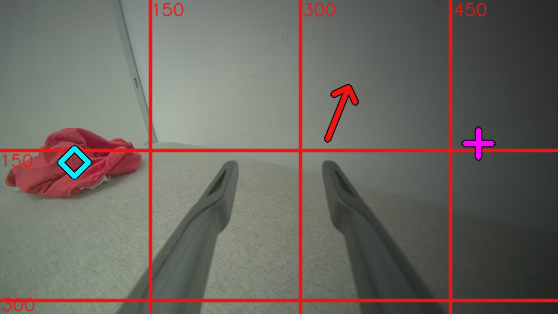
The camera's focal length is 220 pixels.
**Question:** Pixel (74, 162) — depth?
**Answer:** 344 mm.

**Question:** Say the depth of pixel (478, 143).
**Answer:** 391 mm.

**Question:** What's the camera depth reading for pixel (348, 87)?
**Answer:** 479 mm.

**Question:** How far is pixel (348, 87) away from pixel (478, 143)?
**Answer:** 275 mm.

